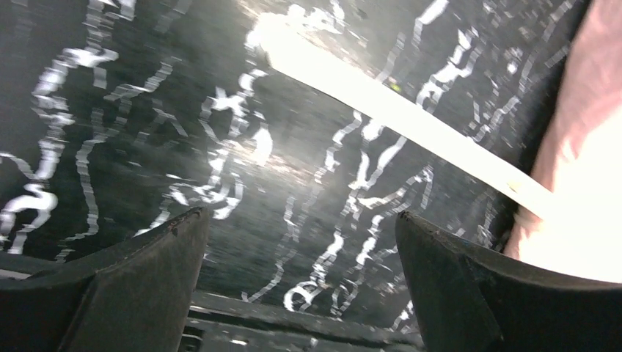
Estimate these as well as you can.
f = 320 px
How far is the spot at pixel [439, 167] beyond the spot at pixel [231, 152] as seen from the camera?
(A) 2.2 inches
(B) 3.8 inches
(A)
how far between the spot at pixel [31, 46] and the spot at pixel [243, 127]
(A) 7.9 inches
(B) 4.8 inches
(B)
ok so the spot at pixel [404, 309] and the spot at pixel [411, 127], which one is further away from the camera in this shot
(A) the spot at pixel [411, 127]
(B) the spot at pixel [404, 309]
(B)
